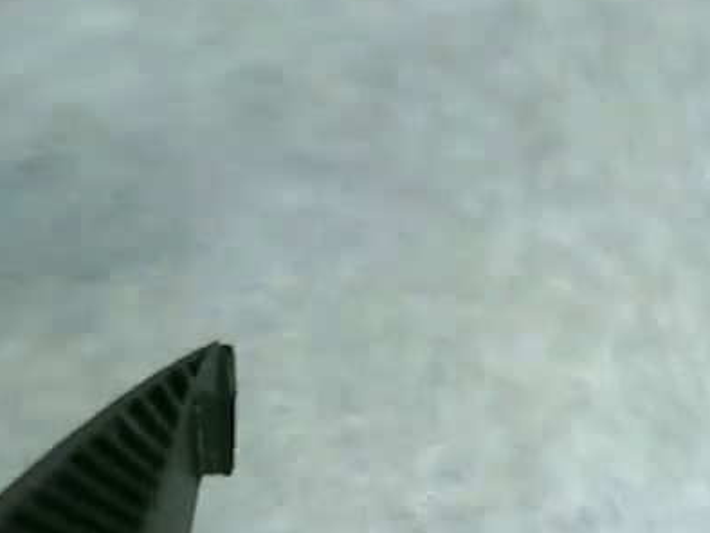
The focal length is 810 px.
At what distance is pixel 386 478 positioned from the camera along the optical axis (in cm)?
26.4

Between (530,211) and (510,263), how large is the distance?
0.018 metres

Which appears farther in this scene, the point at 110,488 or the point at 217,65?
the point at 217,65

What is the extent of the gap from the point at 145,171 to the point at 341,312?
0.252 ft

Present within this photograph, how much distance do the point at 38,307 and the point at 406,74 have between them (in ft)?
0.452

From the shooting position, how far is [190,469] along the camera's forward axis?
10.7cm

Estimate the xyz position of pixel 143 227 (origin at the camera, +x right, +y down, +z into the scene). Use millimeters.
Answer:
(-66, -12, 251)

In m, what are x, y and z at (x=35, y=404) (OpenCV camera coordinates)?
(-0.098, 0.042, 0.248)

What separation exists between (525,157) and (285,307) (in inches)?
3.63

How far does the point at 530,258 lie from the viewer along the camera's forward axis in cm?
27.0

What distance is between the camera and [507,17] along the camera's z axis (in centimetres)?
26.8

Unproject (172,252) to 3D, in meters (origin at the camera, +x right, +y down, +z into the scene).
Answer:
(-0.057, -0.004, 0.252)

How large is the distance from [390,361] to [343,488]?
43 millimetres

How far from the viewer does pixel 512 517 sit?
0.887 feet

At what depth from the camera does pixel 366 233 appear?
26.2 cm

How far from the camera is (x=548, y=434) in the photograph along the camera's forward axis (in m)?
0.272

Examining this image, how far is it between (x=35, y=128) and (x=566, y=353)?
185 mm

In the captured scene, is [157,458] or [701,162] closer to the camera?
[157,458]

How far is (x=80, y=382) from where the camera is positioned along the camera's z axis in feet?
0.818

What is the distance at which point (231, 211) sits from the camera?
25.5 cm

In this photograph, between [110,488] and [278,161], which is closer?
[110,488]
